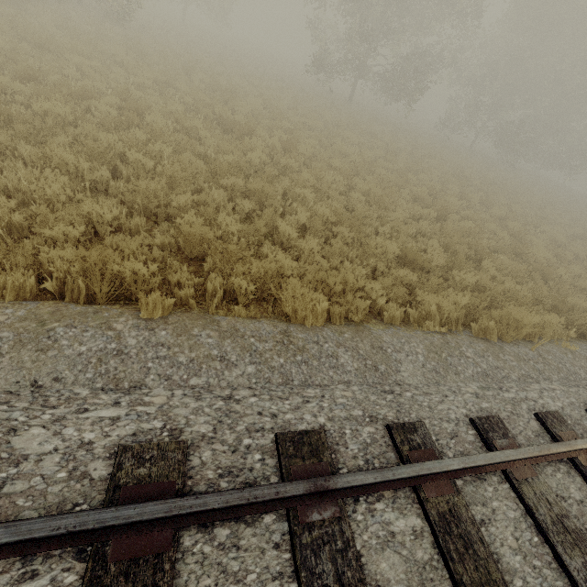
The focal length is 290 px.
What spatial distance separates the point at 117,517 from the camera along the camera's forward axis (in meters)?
1.75

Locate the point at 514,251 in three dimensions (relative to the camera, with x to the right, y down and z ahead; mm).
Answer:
(7756, -1467, 10320)

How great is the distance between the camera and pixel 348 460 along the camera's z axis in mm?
2688

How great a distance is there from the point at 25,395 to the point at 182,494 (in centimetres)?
152

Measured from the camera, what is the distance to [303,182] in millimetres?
7992

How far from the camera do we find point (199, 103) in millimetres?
10406

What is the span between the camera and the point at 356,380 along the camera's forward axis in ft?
11.9

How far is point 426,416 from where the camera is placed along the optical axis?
11.0 feet

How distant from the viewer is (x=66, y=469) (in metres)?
2.02

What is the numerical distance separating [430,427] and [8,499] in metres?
3.60

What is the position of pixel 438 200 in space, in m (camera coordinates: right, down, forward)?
(6.08, -3.89, 12.27)

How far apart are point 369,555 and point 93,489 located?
2.05m

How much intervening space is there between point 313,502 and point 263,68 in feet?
113

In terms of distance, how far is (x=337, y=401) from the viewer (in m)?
3.15

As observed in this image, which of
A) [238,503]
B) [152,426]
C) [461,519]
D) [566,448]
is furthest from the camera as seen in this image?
[566,448]

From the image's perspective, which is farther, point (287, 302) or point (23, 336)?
point (287, 302)

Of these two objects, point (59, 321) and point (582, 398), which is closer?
point (59, 321)

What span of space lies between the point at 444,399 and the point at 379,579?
2140 millimetres

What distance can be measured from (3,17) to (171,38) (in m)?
13.8

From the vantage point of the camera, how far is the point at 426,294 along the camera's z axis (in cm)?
634

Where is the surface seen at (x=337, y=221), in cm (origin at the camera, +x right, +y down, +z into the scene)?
(112, -181, 739)

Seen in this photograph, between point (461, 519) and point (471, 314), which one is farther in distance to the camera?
point (471, 314)

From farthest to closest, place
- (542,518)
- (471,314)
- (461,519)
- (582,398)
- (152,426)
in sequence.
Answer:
(471,314)
(582,398)
(542,518)
(461,519)
(152,426)
